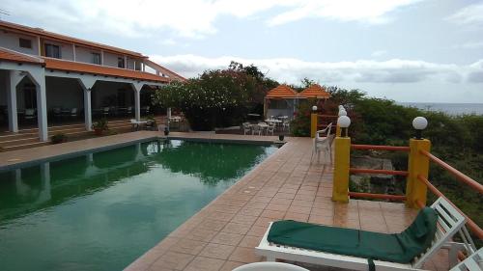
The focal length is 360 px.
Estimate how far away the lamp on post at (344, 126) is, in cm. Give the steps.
Edges: (346, 115), (341, 135)
Actual size ≈ 34.4 cm
Apparent size = √((346 - 341)² + (135 - 115)²) = 21 px
Distance from the camera = focal length · actual size / apparent size = 360 · 34.4 / 21 = 589.7 cm
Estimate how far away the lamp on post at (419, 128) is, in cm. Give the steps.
Edges: (419, 116), (419, 139)
Actual size ≈ 33.2 cm
Apparent size = 139 - 116 = 23 px
Distance from the camera = focal length · actual size / apparent size = 360 · 33.2 / 23 = 519.7 cm
